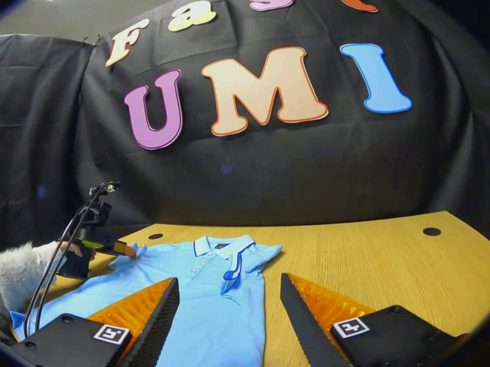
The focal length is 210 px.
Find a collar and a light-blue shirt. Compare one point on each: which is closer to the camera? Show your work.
Collar: pixel (206, 243), depth ≈ 55.8 cm
Light-blue shirt: pixel (209, 331), depth ≈ 23.1 cm
Depths: 23.1 < 55.8
Closer to the camera: light-blue shirt
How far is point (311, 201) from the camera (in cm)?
59.5
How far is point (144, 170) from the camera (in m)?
0.77
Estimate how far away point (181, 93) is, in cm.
65.3
